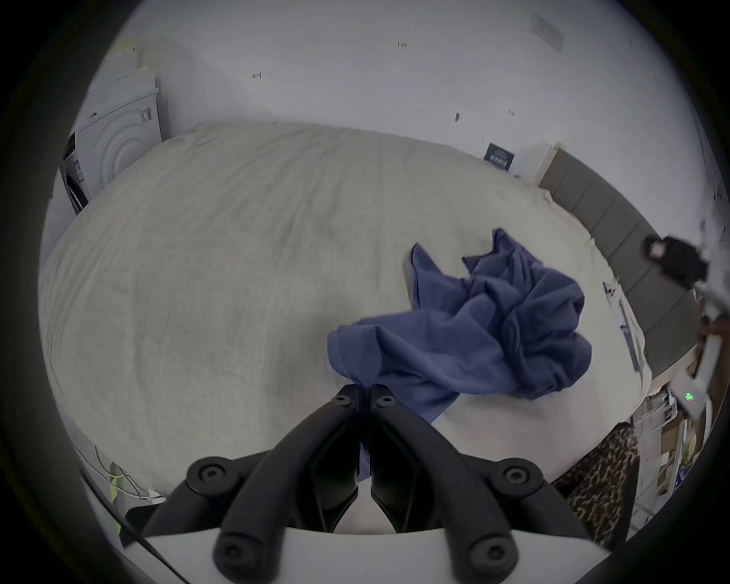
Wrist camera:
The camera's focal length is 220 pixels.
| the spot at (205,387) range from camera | 14.6 centimetres |
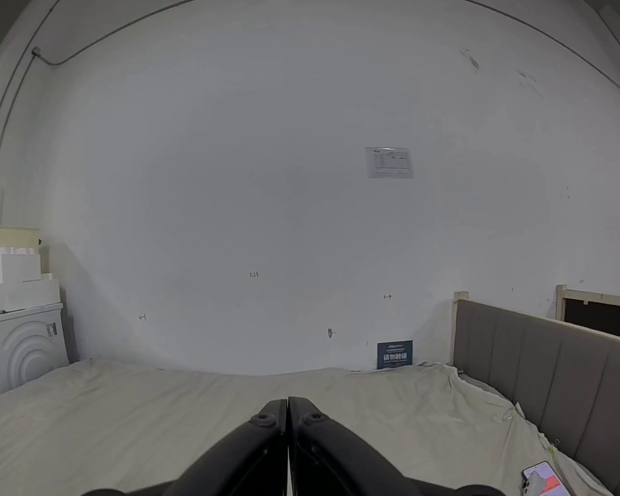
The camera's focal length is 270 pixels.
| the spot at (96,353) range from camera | 116.8 centimetres |
